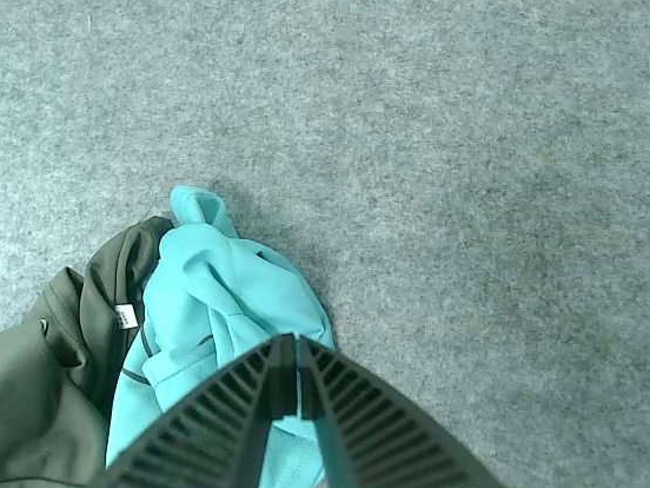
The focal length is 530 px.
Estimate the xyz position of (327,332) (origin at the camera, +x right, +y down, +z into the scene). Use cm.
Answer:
(0.2, 5.2, 30.7)

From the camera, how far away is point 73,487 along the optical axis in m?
0.278

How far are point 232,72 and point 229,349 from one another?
0.641 ft

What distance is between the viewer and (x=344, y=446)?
0.092 m

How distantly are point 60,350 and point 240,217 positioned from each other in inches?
5.06

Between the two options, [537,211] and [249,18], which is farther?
[249,18]

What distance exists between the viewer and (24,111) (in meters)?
0.380

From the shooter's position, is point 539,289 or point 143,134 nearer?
point 539,289

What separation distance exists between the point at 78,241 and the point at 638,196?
1.152ft

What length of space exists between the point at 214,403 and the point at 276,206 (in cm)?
24.5

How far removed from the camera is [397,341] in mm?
313

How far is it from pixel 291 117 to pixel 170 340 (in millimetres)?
165

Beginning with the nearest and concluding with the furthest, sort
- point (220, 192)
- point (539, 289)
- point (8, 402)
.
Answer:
point (8, 402)
point (539, 289)
point (220, 192)

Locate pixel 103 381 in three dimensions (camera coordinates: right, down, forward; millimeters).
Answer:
(-128, 79, 307)

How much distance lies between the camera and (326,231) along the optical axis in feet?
1.094

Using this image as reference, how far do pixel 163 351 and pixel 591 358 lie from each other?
237 mm

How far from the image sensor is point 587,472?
0.286 m

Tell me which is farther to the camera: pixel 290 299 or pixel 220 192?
pixel 220 192

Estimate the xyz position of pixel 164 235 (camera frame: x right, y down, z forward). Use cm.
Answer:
(-9.0, -0.5, 30.0)

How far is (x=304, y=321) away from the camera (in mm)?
290

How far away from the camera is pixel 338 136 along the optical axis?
0.348 m

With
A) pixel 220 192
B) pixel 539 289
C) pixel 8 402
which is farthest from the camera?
pixel 220 192

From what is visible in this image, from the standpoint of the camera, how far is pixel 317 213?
337 millimetres
